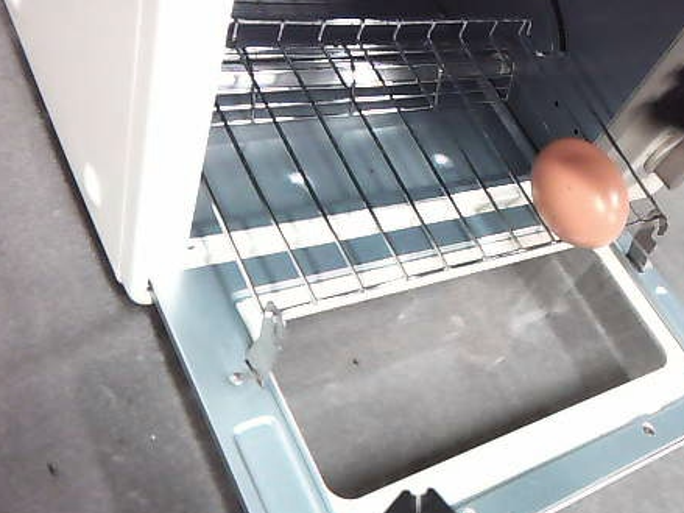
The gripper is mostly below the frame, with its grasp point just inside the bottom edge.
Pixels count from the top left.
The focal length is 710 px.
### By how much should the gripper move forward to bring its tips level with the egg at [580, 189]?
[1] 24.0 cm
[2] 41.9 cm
1

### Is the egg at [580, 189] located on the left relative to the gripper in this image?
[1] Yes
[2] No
2

